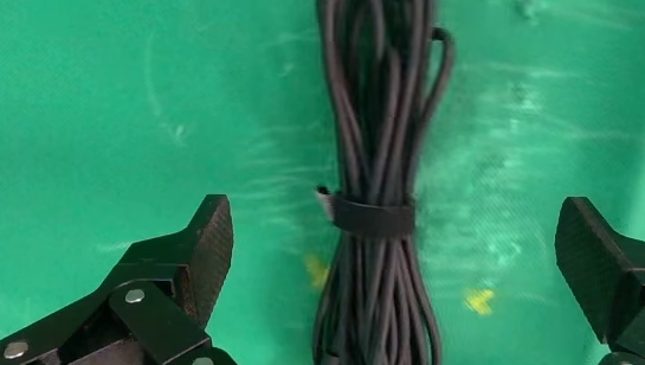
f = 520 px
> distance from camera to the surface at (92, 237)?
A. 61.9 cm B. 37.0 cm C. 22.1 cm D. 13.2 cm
C
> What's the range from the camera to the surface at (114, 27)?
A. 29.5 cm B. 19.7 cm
B
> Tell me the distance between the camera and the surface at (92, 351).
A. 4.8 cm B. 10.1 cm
B
